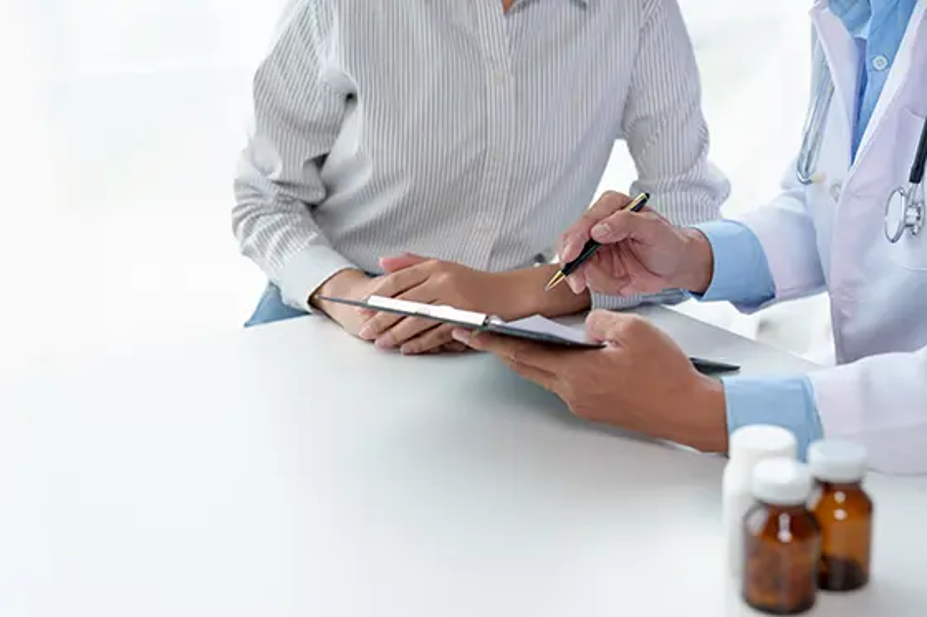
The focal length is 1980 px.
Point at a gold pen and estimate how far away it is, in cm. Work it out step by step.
Position in the image: (591, 247)
Edges: (545, 290), (648, 194)
Apparent size = √((648 - 545)² + (290 - 194)²) = 141 px
Physical size ≈ 10.8 cm
Depth = focal length · physical size / apparent size = 1980 · 10.8 / 141 = 151.7 cm
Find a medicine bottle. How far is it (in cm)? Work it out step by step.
Position in the image: (780, 540)
Edges: (780, 459), (780, 614)
Apparent size = 614 - 459 = 155 px
Physical size ≈ 8.8 cm
Depth = focal length · physical size / apparent size = 1980 · 8.8 / 155 = 112.4 cm
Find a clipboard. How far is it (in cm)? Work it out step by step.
Position in the image: (502, 326)
Edges: (317, 296), (737, 369)
Apparent size = √((737 - 317)² + (369 - 296)²) = 426 px
Physical size ≈ 29.7 cm
Depth = focal length · physical size / apparent size = 1980 · 29.7 / 426 = 138.0 cm
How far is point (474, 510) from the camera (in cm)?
127.3
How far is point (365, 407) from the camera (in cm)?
143.1
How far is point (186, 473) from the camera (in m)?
1.331
